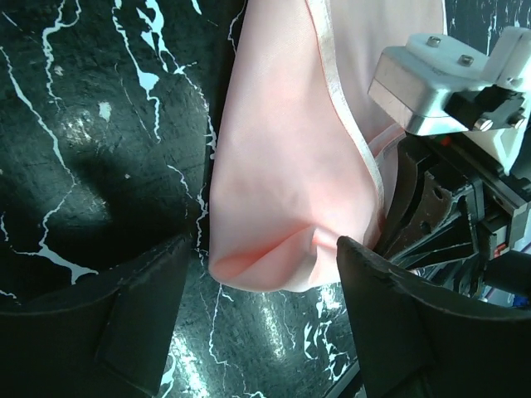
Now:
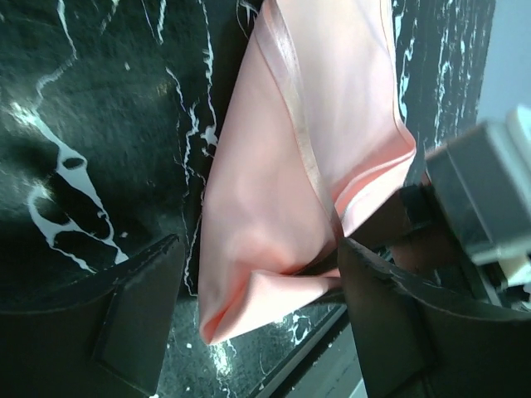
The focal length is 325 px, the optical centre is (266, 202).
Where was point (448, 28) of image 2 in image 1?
[497, 12]
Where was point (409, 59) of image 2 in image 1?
hidden
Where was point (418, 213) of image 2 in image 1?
moved
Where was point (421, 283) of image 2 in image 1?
on the gripper
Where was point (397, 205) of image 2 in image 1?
moved
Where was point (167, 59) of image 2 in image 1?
[167, 155]
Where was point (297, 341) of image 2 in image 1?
[335, 377]
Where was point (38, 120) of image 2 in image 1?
[47, 251]
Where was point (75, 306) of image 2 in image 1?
on the gripper
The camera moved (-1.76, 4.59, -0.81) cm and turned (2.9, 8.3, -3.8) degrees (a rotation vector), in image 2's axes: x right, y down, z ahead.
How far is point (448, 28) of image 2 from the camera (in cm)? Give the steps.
Match in image 1: (497, 12)
Lens distortion: small
Corrected for the turn = (497, 12) rotated by (-2.9, -8.3, 3.8) degrees = (438, 61)
Disparity in y = 61 - 28 = 33 px
Pixels from centre = 61 - 202 = -141 px
Depth = (focal length * move down - pixels from centre * move ahead) / disparity = (325 * 4.59 - (-141) * (-0.81)) / 33 = (1491.75 - 114.21) / 33 = 1377.54 / 33 = 41.7 cm
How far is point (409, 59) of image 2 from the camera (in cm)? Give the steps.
Match in image 1: hidden, so can't triangulate
Estimated depth ~ 33.6 cm
